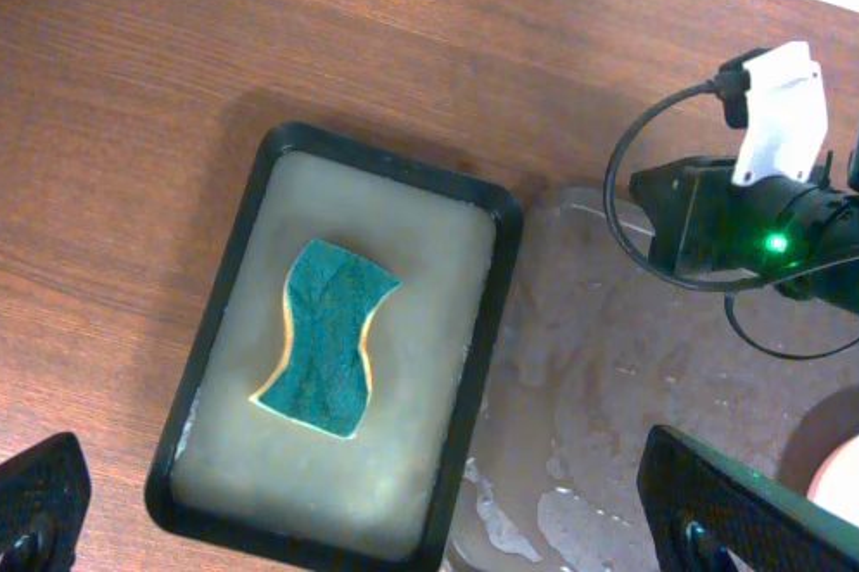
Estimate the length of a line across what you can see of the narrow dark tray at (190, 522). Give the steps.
Real size ≈ 19.4 cm
Edge pixels: (202, 317), (479, 405)
Size in the image = √((479 − 202)² + (405 − 317)²) = 291 px
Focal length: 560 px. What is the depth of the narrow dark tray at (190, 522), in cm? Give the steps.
Depth = focal length × real size / size in the image = 560 × 19.4 / 291 = 37.3 cm
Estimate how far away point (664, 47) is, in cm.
47.5
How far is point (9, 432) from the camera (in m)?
0.361
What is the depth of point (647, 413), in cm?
41.3
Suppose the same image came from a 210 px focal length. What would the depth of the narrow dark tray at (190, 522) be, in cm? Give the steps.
Depth = focal length × real size / size in the image = 210 × 19.4 / 291 = 14.0 cm
